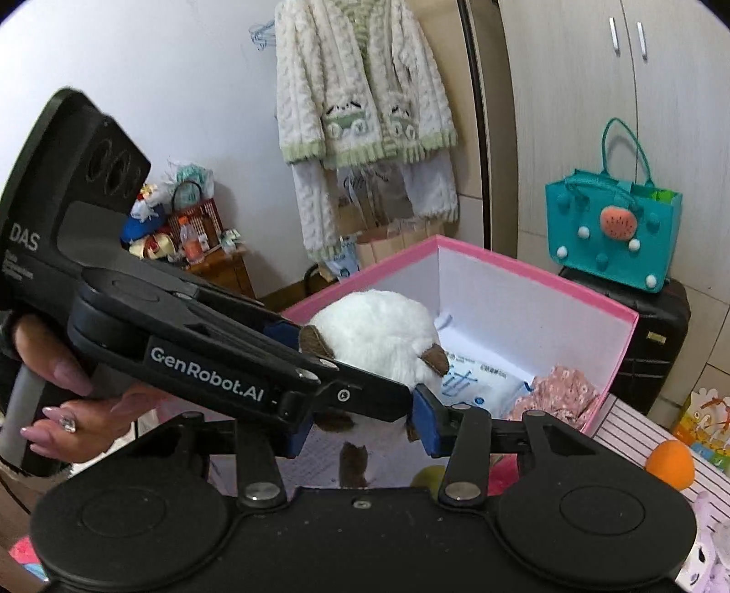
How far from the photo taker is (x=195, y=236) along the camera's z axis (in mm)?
1107

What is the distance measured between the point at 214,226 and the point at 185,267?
0.666 ft

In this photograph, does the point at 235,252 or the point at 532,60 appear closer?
the point at 532,60

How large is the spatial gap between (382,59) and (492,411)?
1.027 meters

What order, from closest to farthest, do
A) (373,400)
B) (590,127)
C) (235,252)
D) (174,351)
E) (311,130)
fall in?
(174,351), (373,400), (590,127), (311,130), (235,252)

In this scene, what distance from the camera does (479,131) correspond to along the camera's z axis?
0.653m

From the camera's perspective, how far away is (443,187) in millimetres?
1143

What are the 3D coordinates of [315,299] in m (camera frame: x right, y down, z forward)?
(-0.035, -0.014, 0.263)

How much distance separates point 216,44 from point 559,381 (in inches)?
62.68

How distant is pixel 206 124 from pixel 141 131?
287mm

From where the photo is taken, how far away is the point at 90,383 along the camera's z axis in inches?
4.22

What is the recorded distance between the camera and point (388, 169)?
1.291 m

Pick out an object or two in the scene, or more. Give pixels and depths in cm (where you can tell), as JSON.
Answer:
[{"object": "box", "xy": [523, 268], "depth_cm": 25.7}, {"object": "plush toy", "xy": [379, 329], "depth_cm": 14.3}, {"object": "pink floral cloth", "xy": [557, 392], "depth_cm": 22.2}, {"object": "orange soft ball", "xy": [671, 463]}]

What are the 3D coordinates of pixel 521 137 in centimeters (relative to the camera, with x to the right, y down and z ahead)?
(44.2, -49.8, 77.2)

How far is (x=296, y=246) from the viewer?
1.647 meters

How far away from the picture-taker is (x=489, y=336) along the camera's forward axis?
0.324 metres

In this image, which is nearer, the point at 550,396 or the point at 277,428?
the point at 277,428

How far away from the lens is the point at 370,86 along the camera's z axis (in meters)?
0.850
